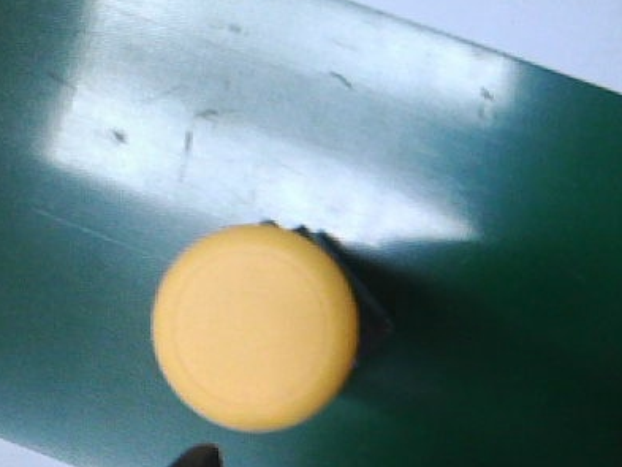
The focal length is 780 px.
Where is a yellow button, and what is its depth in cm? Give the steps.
Location: (255, 328)
Edges: (172, 387), (344, 266)
Apparent size = √((344 - 172)² + (387 - 266)²) = 210 px
Actual size ≈ 3.9 cm
Distance from the camera = focal length · actual size / apparent size = 780 · 3.9 / 210 = 14.5 cm
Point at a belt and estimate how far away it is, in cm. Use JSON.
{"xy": [580, 322], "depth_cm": 21.4}
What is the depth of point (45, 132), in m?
0.217
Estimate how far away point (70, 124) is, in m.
0.217
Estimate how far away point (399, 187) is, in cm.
21.5
